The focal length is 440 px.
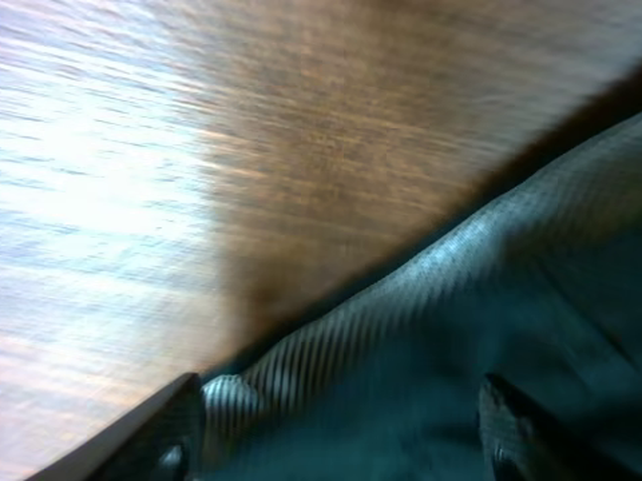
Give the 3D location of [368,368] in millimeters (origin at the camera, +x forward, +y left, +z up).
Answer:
(103, -11, -31)

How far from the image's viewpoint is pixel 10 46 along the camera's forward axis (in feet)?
0.227

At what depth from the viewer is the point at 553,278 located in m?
0.085

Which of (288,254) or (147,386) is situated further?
(147,386)

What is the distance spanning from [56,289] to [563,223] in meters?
0.110

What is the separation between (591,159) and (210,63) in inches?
2.56

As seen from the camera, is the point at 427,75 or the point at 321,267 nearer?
the point at 427,75

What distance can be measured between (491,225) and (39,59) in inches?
3.20

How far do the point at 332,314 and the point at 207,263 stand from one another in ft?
0.099

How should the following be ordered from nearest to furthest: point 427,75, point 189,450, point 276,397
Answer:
point 427,75, point 189,450, point 276,397

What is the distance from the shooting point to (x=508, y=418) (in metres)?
0.076

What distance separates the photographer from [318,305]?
102 millimetres

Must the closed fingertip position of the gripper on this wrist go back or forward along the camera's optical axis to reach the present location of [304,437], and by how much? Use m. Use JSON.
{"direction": "forward", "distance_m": 0.025}

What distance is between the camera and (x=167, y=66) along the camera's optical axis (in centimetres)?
6.9

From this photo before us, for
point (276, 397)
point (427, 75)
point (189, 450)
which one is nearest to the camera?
point (427, 75)

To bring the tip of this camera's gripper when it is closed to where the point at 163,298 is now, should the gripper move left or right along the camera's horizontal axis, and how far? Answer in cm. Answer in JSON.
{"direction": "left", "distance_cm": 4.1}

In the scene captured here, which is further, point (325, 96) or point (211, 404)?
point (211, 404)

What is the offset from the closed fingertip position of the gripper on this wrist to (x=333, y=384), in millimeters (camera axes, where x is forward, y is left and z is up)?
(13, 1, -2)

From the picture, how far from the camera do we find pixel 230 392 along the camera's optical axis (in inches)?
4.63

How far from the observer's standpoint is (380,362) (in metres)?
0.102

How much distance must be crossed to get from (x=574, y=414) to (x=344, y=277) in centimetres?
7.7

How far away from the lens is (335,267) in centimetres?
9.4

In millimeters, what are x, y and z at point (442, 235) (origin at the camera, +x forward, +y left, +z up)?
(87, -25, 1)

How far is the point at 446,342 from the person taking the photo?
0.321 feet

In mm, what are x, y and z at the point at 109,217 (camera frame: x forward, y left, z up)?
(89, 42, 5)

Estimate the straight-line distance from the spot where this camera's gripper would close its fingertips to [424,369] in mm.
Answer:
22

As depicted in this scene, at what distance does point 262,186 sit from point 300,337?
1.61 inches
